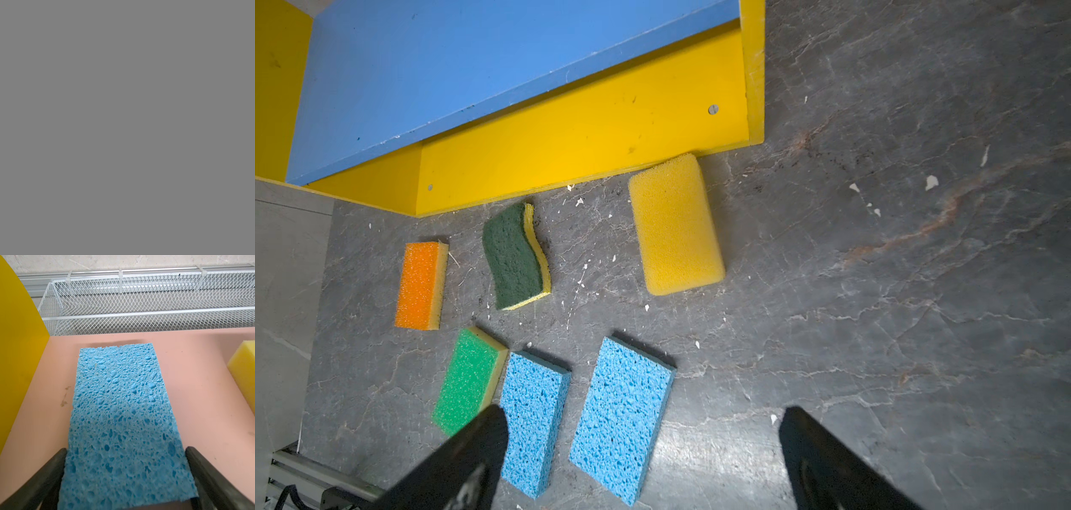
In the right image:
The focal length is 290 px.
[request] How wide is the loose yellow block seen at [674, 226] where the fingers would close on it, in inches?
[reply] 2.8
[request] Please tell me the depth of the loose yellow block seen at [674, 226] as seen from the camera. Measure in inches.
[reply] 10.2
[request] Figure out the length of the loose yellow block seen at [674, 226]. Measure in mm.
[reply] 113
